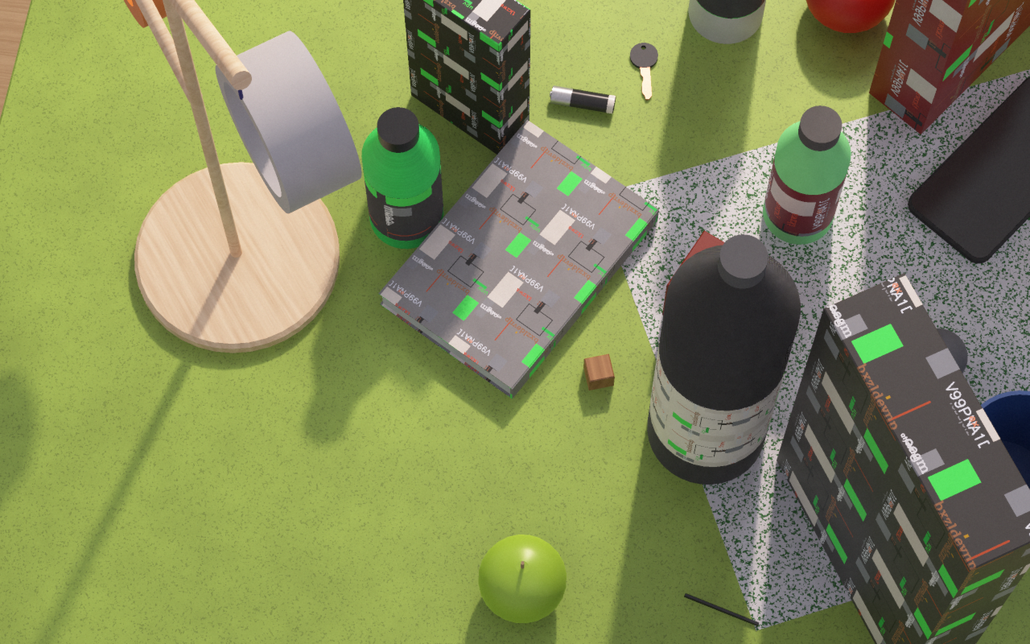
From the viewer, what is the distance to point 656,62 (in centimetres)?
187.0

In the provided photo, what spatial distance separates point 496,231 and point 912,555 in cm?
44.5

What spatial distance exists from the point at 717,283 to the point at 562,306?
29.5 centimetres

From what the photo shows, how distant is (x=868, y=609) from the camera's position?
1.67 meters

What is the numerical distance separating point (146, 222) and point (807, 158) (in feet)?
1.65

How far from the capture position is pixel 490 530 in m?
1.72

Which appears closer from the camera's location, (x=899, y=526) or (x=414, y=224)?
(x=899, y=526)

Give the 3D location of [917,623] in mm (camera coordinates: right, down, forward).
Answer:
(267, 200, 1565)

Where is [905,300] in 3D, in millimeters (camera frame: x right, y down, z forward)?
(245, -13, 1479)

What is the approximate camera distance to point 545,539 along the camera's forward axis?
1720mm

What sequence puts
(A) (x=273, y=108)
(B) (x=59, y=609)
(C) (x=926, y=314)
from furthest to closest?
1. (B) (x=59, y=609)
2. (C) (x=926, y=314)
3. (A) (x=273, y=108)

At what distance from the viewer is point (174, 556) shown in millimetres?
1715

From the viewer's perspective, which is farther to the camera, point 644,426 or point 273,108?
point 644,426

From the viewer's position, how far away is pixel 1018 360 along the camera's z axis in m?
1.77

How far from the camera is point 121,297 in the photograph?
5.885 ft

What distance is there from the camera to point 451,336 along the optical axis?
1758 millimetres

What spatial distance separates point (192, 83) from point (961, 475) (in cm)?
55.0
